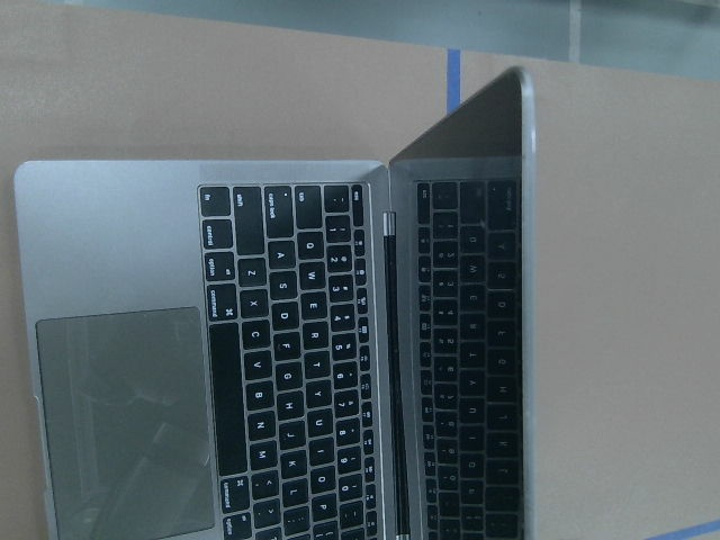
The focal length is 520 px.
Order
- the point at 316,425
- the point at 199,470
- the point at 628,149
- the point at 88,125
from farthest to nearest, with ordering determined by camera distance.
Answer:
the point at 628,149 > the point at 316,425 > the point at 199,470 > the point at 88,125

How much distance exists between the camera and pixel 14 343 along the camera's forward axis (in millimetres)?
298

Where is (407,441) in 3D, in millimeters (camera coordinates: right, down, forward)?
(34, 121, 374)

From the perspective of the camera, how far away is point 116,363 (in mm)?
313

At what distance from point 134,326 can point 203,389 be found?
0.06 meters

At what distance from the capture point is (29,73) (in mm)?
293

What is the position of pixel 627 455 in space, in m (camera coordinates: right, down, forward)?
(0.227, 0.155, 0.443)

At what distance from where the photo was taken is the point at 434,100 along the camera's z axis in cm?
36.8

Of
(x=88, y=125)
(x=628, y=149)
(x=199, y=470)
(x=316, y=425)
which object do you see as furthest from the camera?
(x=628, y=149)

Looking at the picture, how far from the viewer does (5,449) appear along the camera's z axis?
0.30 metres

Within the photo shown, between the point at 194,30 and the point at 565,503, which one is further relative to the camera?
the point at 565,503

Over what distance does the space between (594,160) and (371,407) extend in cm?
26.0

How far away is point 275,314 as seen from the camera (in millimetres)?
340

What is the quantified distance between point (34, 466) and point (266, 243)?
0.619 feet

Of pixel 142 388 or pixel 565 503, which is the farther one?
pixel 565 503

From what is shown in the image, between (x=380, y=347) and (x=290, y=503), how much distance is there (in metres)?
0.12

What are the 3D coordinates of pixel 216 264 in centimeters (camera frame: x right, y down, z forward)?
(-9.0, -0.5, 32.7)

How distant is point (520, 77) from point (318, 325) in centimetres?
21.4

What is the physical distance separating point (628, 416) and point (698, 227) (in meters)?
0.17

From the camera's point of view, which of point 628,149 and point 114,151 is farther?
point 628,149

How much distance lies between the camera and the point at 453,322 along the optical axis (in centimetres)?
35.2

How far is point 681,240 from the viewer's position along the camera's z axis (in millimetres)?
445

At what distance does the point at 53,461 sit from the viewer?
306 mm
